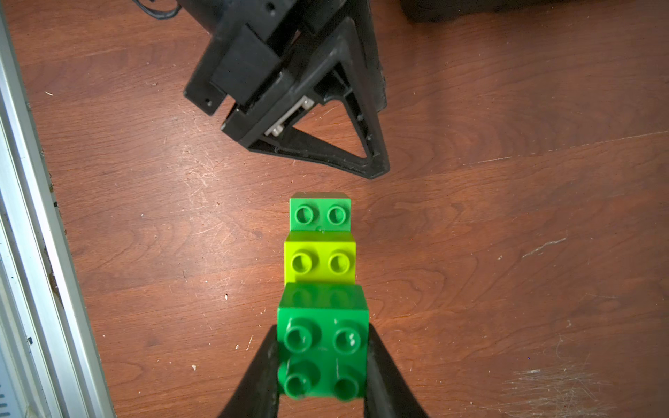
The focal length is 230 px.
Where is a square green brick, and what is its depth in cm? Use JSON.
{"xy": [319, 254], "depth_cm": 9.7}
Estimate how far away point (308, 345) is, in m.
0.080
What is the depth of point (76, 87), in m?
0.234
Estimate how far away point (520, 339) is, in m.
0.283
